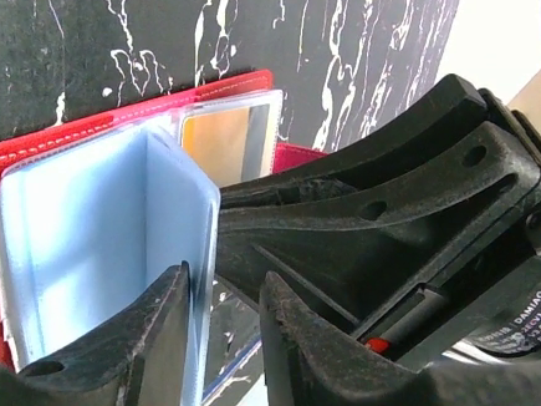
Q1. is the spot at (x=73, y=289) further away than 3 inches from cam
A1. yep

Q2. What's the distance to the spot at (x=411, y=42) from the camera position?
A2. 0.470 metres

